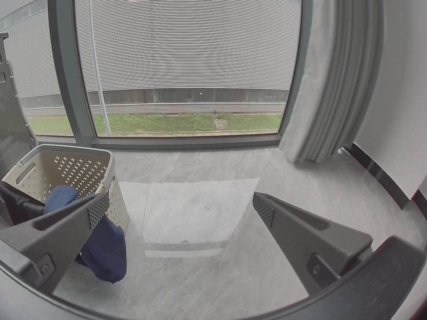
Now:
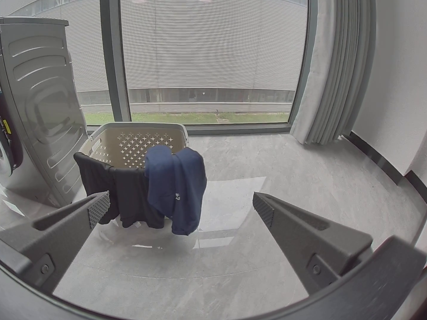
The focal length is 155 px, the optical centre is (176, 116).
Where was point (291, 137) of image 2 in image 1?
[280, 153]
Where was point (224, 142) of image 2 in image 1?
[196, 160]
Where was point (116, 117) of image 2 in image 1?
[73, 128]
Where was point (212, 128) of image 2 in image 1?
[184, 142]
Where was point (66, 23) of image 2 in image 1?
[7, 37]
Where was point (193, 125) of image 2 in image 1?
[163, 138]
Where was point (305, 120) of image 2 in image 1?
[296, 134]
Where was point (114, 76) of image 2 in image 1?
[67, 86]
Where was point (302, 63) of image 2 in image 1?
[295, 64]
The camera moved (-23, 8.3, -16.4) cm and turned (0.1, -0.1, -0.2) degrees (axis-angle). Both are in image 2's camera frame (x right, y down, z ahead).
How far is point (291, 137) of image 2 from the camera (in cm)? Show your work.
Same point in image 1: (280, 153)
Lens distortion: too large to triangulate
Depth by eye ≈ 112.7 cm
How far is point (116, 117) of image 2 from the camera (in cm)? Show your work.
Same point in image 1: (73, 128)
Lens distortion: too large to triangulate
Depth by eye ≈ 105.4 cm
